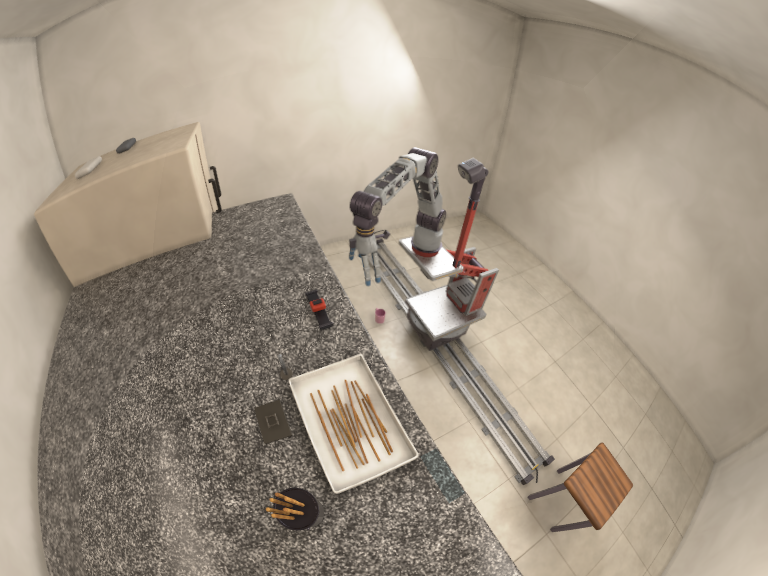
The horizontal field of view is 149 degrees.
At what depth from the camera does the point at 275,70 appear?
169.7 centimetres

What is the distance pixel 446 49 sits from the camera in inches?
82.48

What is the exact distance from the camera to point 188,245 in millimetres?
1493

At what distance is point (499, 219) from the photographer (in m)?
3.622

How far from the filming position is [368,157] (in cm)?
261.1

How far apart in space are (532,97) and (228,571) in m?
4.093

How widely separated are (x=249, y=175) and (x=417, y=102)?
167.2 cm

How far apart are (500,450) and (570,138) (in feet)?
9.474

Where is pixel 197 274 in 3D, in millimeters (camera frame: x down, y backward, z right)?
(-70, -1326, -969)

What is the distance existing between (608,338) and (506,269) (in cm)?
135.5

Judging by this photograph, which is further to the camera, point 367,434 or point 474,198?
point 474,198

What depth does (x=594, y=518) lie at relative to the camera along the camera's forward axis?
2.912ft

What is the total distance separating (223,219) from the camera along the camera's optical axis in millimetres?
1703

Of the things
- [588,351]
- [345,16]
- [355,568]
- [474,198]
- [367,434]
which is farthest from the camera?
[588,351]

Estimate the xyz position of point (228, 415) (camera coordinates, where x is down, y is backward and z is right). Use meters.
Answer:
(0.437, -0.852, -0.533)

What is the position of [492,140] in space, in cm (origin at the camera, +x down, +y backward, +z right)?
(-178.4, -310.4, 131.2)

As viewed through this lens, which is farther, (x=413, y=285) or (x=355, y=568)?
(x=413, y=285)

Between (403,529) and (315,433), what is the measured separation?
0.410 meters

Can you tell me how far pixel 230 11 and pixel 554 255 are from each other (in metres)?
3.831

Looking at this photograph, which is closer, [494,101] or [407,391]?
[407,391]

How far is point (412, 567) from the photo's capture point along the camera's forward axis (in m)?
0.562

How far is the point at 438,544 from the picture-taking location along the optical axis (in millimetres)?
615

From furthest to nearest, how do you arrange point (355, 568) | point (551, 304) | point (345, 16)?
point (551, 304) > point (345, 16) > point (355, 568)
